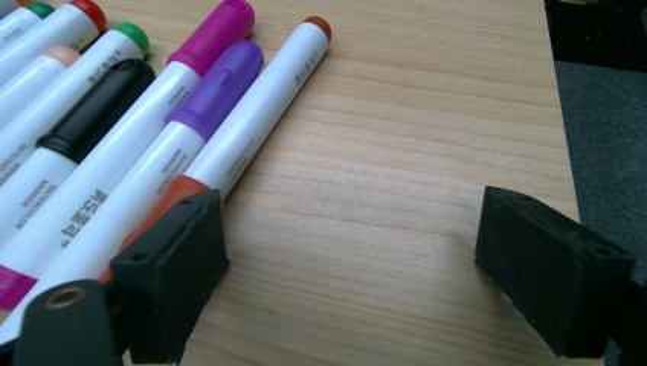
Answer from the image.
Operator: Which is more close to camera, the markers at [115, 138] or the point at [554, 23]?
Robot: Between the markers at [115, 138] and the point at [554, 23], the one closer to the camera is the markers at [115, 138].
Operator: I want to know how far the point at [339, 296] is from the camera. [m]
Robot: The point at [339, 296] lies at roughly 0.097 m from the camera.
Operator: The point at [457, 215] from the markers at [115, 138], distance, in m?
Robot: Taking depth into account, the point at [457, 215] and the markers at [115, 138] are 0.112 m apart.
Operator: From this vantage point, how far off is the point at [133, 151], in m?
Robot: The distance between the camera and the point at [133, 151] comes out to 0.102 m.
